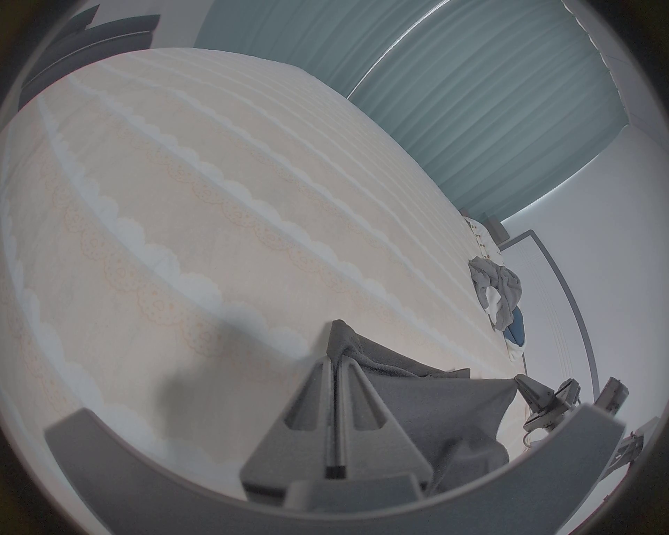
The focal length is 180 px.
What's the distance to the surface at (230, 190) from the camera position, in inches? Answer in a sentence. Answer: Along the camera's viewing axis, the surface at (230, 190) is 4.7 inches out.
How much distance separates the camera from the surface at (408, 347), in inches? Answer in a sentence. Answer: Along the camera's viewing axis, the surface at (408, 347) is 6.3 inches out.
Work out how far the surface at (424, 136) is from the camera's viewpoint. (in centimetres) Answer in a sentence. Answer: The distance between the lens and the surface at (424, 136) is 104.9 centimetres.
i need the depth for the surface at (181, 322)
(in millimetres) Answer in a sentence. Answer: The z-distance from the camera to the surface at (181, 322) is 72 millimetres.
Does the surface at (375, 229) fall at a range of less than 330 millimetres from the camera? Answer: Yes.
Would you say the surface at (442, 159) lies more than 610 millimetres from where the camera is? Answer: Yes.
